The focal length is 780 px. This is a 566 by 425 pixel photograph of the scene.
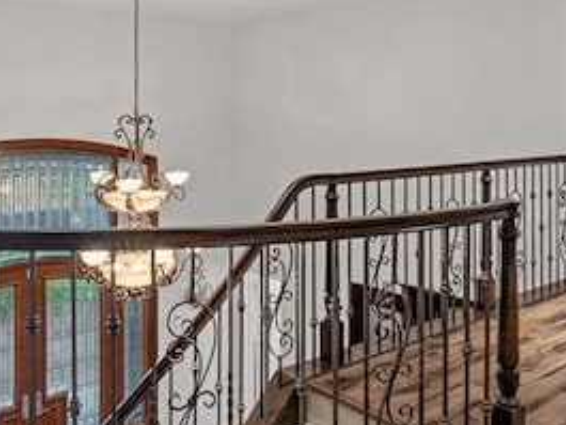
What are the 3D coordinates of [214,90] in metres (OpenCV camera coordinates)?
(-0.80, -1.44, 9.08)

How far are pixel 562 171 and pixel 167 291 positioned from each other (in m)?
4.63

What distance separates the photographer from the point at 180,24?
28.5 feet

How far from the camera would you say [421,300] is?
126 inches

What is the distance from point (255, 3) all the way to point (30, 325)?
574 cm

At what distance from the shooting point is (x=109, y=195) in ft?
18.1

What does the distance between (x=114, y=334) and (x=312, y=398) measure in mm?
2044

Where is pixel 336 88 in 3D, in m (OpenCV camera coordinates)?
(0.56, -1.30, 8.09)

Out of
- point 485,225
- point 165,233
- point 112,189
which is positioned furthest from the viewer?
point 112,189

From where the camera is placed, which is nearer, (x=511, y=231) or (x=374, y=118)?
(x=511, y=231)

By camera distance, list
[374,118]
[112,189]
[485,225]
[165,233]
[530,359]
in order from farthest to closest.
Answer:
[374,118] → [112,189] → [530,359] → [485,225] → [165,233]

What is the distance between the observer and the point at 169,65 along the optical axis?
8.63 meters

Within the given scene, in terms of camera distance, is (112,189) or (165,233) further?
(112,189)

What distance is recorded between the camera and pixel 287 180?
8781 mm

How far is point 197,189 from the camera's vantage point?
8.99m

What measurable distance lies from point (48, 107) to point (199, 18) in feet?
6.50

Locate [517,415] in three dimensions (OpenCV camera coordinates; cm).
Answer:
(93, 80, 312)

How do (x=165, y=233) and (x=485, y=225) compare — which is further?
(x=485, y=225)

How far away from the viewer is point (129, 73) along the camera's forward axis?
8272 mm

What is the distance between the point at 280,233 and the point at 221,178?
695cm

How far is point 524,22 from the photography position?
6426 millimetres

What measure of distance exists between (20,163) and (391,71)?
382 cm

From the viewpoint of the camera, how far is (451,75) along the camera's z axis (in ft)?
23.0
